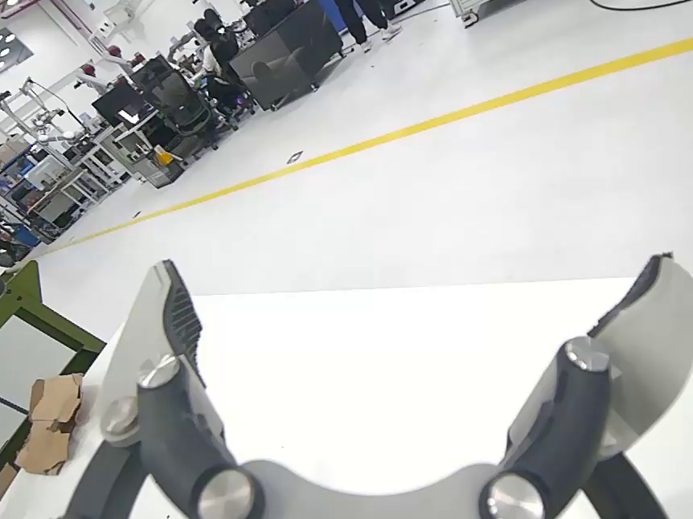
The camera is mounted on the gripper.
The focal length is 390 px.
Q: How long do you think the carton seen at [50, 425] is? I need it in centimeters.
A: 14.8
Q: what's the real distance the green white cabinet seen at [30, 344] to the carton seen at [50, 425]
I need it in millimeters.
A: 696
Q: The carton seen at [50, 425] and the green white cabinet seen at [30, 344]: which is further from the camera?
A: green white cabinet
